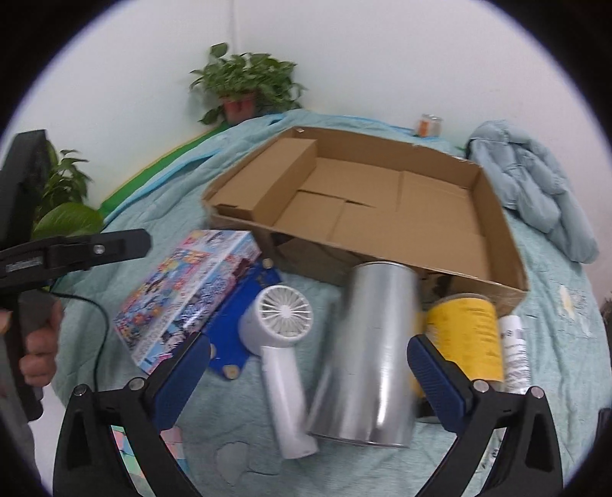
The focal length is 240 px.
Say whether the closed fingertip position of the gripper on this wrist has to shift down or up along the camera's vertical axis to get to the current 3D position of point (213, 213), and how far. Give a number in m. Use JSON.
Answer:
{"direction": "up", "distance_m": 0.099}

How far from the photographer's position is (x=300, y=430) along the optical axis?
150 millimetres

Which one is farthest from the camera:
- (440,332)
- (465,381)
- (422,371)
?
(440,332)

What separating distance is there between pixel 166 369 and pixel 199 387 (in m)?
0.15

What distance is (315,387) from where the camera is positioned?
7.64 inches

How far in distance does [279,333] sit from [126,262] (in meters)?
0.29

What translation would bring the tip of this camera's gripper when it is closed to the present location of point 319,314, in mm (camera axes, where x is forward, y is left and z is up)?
(121, -12, -19)

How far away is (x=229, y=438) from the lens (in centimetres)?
15.4

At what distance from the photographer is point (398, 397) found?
12.5cm

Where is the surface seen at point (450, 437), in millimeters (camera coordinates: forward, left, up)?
(146, -135, -166)

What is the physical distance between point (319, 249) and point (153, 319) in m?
0.18

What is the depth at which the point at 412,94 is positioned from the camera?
2.471 ft

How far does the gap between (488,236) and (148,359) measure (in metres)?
0.46

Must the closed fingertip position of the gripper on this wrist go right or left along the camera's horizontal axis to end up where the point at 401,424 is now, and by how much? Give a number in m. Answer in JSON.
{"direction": "right", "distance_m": 0.057}

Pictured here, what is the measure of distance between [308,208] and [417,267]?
8.97 inches

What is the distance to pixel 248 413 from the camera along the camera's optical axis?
17.3 cm

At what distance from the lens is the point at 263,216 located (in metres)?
0.32

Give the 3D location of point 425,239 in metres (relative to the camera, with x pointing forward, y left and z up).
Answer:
(0.334, -0.182, 0.034)

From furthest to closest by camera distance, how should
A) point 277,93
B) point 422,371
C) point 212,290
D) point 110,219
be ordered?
point 277,93
point 110,219
point 212,290
point 422,371

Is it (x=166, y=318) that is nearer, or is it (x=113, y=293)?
(x=166, y=318)

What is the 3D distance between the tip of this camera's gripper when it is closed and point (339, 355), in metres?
0.05

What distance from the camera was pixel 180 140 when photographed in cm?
79.2

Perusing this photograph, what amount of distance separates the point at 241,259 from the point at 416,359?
0.20 metres

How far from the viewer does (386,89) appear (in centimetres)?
78.8

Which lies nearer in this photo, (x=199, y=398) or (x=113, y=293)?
(x=199, y=398)

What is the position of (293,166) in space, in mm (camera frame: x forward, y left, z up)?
(387, 24, 164)

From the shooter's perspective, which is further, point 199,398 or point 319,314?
point 319,314
